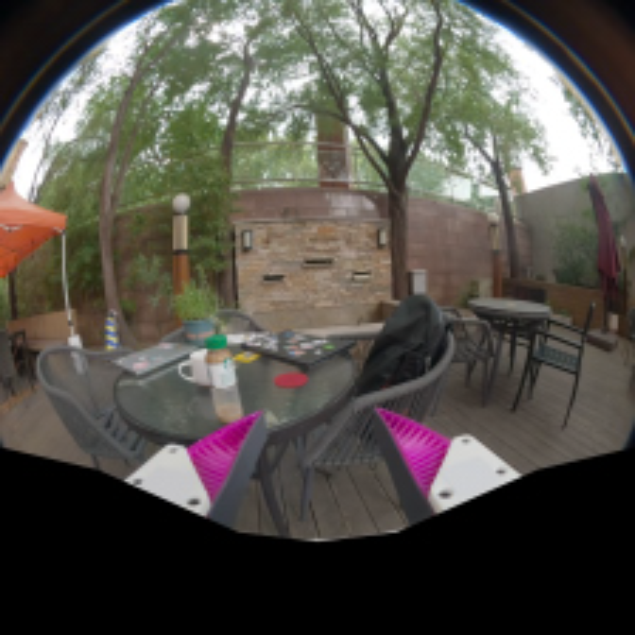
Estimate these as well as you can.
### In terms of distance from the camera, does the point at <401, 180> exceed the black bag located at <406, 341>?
yes

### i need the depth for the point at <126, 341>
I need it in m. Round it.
around 2.85 metres

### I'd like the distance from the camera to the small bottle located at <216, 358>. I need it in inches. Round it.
around 16 inches

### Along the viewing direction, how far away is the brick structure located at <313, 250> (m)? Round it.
around 3.77 metres

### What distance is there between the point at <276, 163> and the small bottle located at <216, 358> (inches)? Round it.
around 156 inches

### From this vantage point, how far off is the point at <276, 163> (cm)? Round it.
around 341 centimetres

